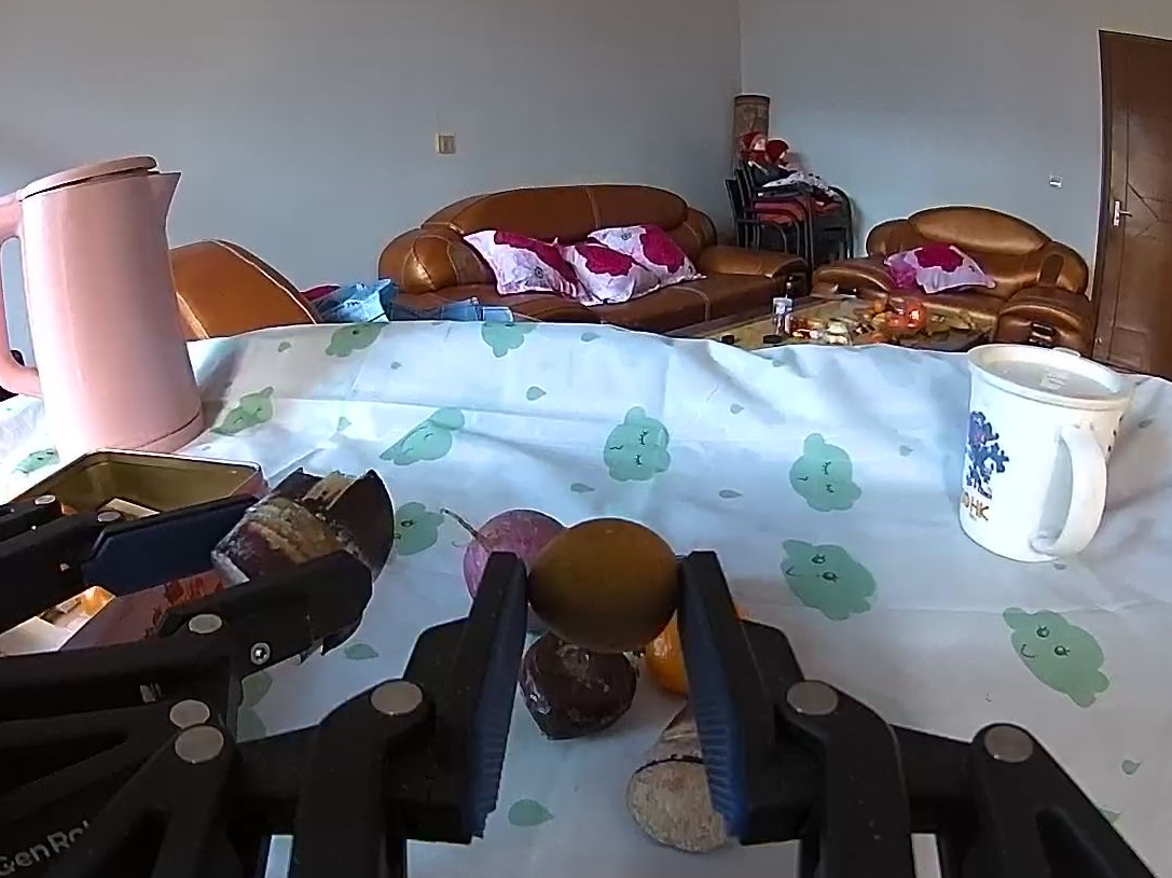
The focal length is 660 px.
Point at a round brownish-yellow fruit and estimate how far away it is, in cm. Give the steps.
Pixel: (603, 584)
Edge pixels: (602, 518), (602, 650)
Apparent size = 650 - 518 = 132 px
Real size ~ 2.4 cm
Distance from the camera = focal length * real size / apparent size = 660 * 2.4 / 132 = 12.0 cm
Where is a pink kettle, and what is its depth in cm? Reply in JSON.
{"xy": [112, 375], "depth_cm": 39.7}
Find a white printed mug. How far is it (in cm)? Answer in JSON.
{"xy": [1047, 409], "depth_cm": 26.0}
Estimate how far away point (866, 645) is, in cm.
24.3
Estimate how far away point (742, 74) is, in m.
4.369
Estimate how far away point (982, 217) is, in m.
3.220
